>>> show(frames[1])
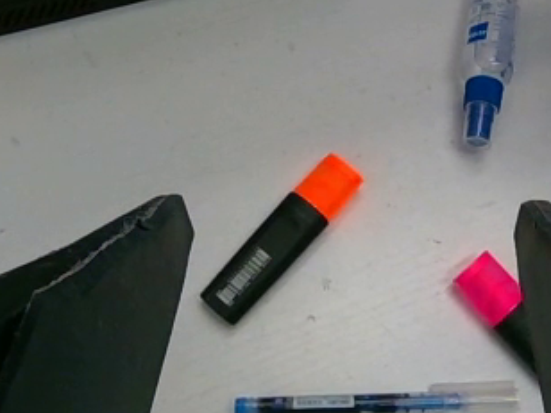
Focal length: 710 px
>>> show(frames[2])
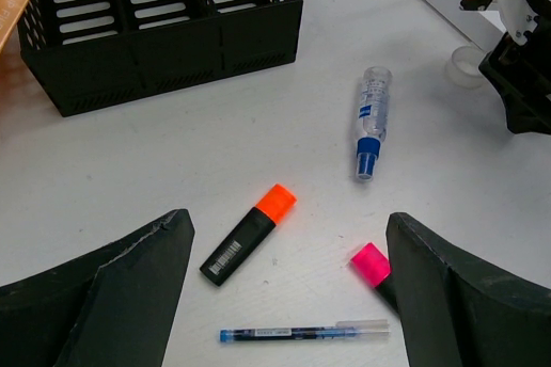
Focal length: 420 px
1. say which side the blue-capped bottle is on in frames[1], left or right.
Right.
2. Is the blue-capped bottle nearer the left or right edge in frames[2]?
Right.
